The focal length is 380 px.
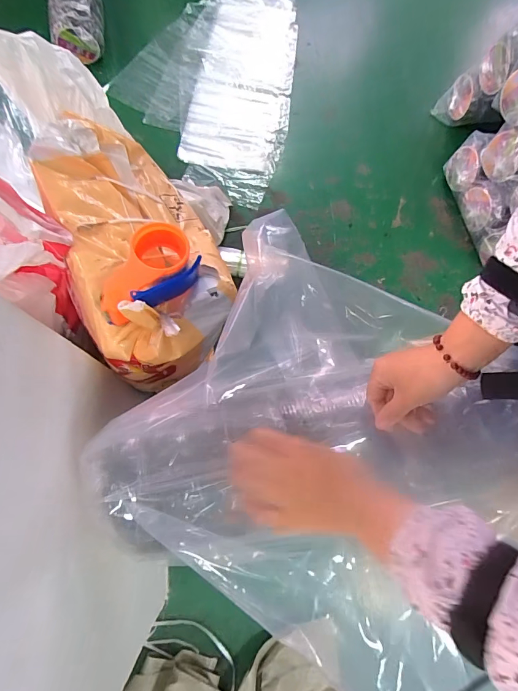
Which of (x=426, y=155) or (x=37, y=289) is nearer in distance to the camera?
(x=37, y=289)

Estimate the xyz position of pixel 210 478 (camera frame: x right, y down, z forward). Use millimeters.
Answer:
(-51, 138, 390)

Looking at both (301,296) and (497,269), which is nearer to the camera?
(497,269)

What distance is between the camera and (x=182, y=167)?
4.653 feet

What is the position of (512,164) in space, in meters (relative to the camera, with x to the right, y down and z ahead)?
(0.780, -0.555, 1.157)

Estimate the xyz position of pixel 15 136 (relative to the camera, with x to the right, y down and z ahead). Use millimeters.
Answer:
(-816, -701, 1262)

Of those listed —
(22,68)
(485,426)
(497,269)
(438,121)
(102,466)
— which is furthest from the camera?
(438,121)

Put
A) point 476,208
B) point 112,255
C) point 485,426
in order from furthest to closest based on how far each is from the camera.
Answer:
point 476,208 > point 112,255 > point 485,426

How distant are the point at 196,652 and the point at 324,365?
0.901 metres

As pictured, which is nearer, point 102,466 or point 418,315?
point 102,466

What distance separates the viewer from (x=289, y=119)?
4.937ft

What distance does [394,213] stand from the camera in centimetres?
138.1

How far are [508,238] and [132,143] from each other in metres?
0.579

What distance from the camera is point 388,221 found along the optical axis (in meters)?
1.369

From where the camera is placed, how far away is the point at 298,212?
53.97 inches

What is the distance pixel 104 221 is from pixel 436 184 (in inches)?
53.74

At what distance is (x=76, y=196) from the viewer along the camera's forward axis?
0.575 meters

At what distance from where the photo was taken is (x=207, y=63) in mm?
1643

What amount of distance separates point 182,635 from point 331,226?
1308mm

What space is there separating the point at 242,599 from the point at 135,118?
172.4 centimetres

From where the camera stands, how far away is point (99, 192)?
1.924 ft

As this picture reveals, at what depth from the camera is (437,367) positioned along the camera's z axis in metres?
0.352

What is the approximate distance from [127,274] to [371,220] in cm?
110.5
